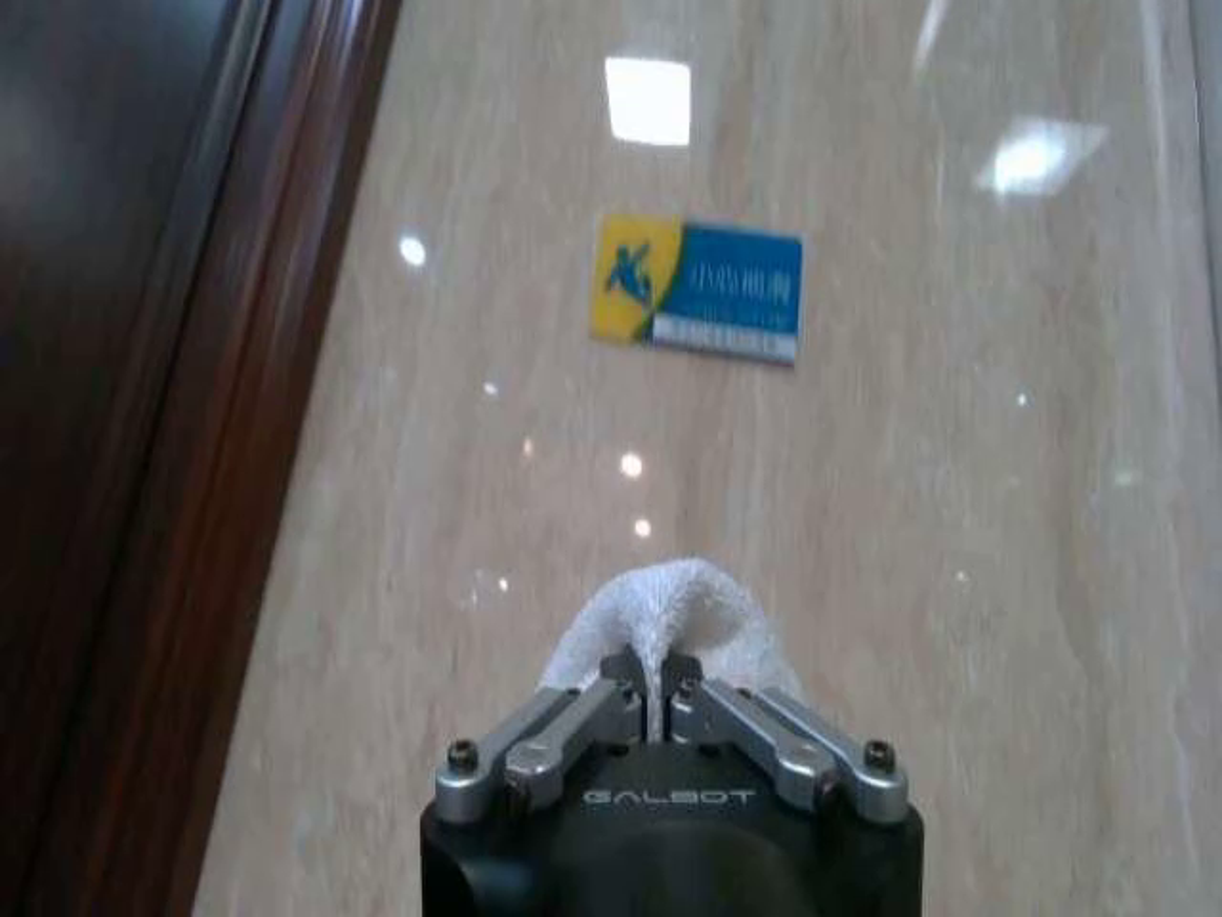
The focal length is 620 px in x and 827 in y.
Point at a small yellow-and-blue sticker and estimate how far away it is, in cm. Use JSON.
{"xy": [680, 285], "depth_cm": 34.7}
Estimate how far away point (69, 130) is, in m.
0.525
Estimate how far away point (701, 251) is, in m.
0.349
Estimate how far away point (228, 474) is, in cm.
32.6
